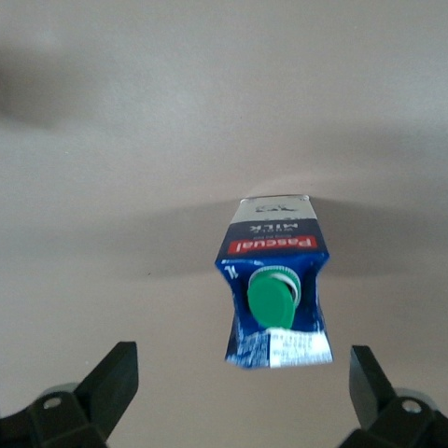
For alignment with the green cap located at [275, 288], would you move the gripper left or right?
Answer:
Right
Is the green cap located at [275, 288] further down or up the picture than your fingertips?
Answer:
Up
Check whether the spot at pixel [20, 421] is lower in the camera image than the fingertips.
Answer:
Yes
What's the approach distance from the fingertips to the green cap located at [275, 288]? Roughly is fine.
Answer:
Roughly 0.05 meters
